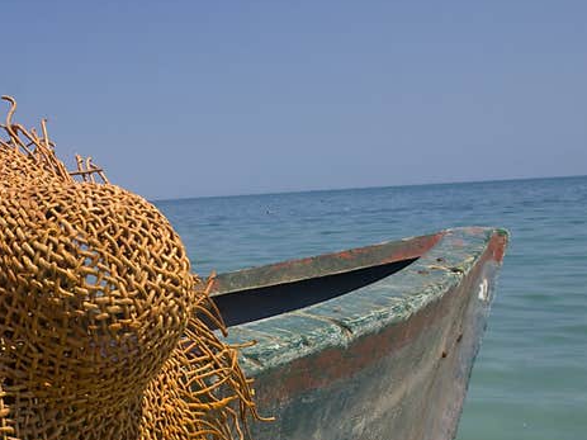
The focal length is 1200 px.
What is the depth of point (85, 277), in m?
0.850
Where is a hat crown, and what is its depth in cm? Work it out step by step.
Location: (80, 291)
Edge pixels: (19, 189), (141, 392)
Span in pixels = sqrt((141 - 19)**2 + (392 - 189)**2) = 237 px
Real span ~ 17.2 cm
Depth = focal length * real span / span in pixels = 1200 * 17.2 / 237 = 87.1 cm
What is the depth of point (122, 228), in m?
0.875
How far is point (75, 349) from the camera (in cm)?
85.6
